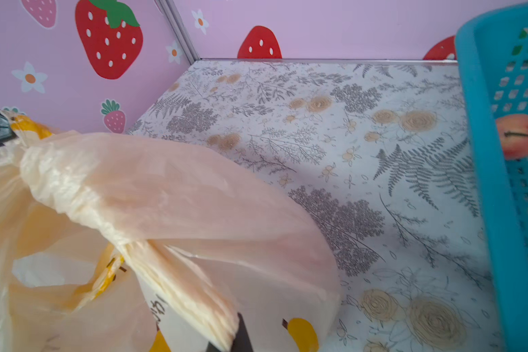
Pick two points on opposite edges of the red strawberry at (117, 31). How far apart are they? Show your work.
Physical size ≈ 16.3 cm
Opposite edges: (83, 45), (138, 23)
Size in pixels = √((138 − 83)² + (45 − 23)²) = 59 px
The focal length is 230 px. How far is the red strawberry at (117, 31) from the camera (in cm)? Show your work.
Distance from the camera = focal length × physical size / size in pixels = 230 × 16.3 / 59 = 63.5 cm
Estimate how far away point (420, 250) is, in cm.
22.9
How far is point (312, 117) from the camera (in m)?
0.390
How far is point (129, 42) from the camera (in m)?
0.653
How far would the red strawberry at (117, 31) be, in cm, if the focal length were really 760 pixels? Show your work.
Distance from the camera = focal length × physical size / size in pixels = 760 × 16.3 / 59 = 210.0 cm
